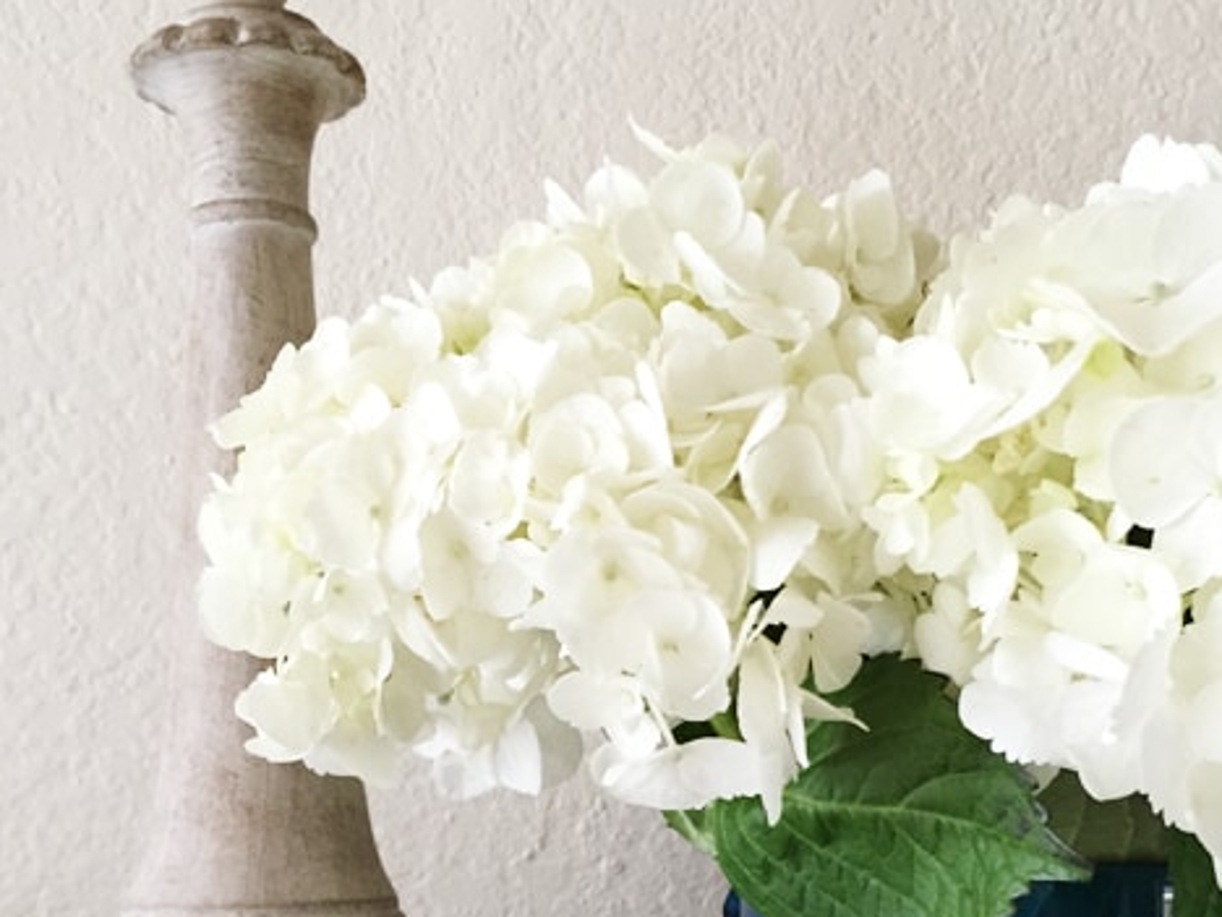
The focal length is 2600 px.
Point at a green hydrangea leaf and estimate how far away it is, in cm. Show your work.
Pixel: (891, 829)
Opposite edges: (693, 839), (1037, 813)
Size in the image = √((1037 - 693)² + (839 - 813)²) = 345 px
Actual size ≈ 7.4 cm
Distance from the camera = focal length × actual size / size in the image = 2600 × 7.4 / 345 = 55.8 cm
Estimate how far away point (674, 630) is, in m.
0.523
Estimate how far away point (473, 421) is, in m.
0.540
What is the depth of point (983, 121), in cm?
84.7
